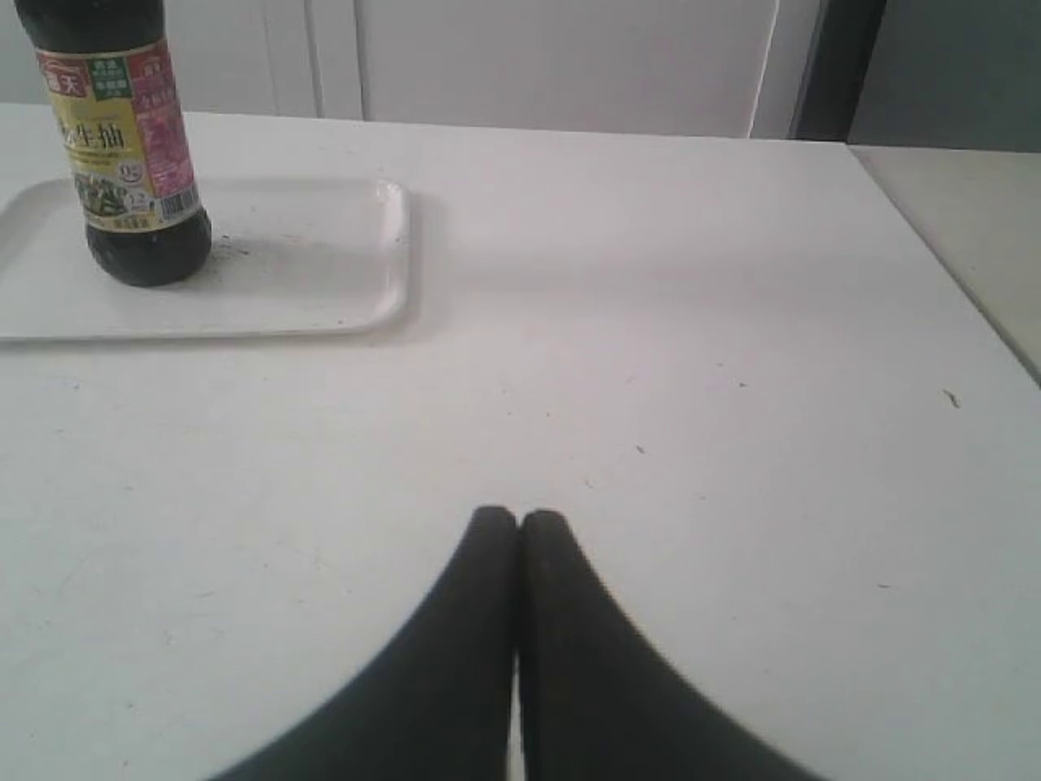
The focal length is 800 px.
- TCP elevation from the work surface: 0.154 m.
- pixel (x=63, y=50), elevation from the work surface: 0.134 m.
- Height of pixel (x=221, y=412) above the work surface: 0.000 m.
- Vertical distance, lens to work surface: 0.250 m.
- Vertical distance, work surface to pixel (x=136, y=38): 0.137 m.
